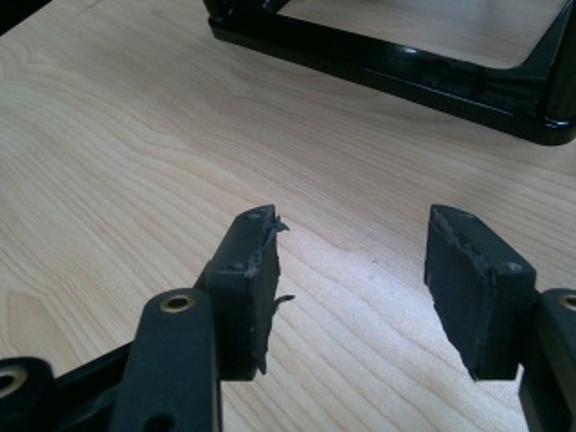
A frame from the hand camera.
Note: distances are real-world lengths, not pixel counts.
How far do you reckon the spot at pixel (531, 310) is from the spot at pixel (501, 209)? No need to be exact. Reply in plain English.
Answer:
About 5 inches.
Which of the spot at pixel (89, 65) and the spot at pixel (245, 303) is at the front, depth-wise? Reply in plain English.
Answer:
The spot at pixel (245, 303), it seems.
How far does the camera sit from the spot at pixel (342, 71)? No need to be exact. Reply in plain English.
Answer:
Looks like 10 inches.
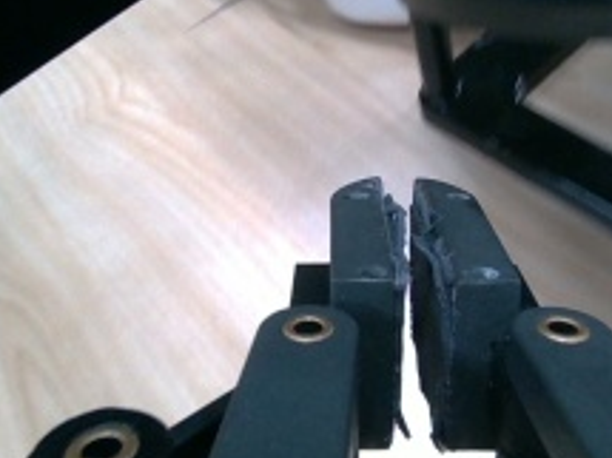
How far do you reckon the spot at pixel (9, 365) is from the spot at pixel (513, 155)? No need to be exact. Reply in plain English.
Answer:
About 10 inches.
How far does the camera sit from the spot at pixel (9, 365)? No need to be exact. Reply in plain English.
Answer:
Looks like 12 inches.
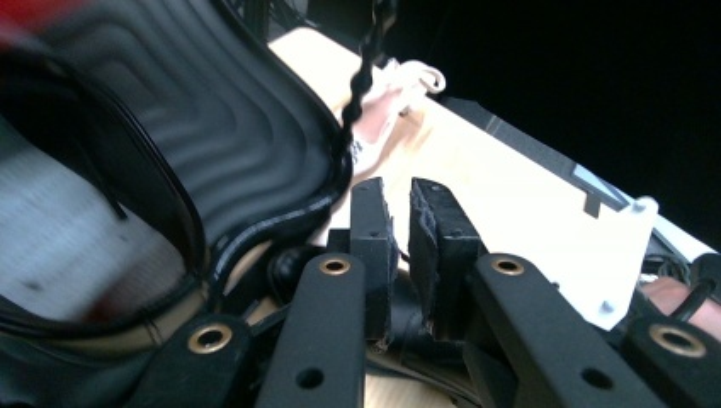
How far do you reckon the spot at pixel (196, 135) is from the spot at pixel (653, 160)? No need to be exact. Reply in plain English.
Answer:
About 62 inches.
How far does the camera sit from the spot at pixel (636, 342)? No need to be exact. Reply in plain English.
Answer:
Looks like 2 inches.
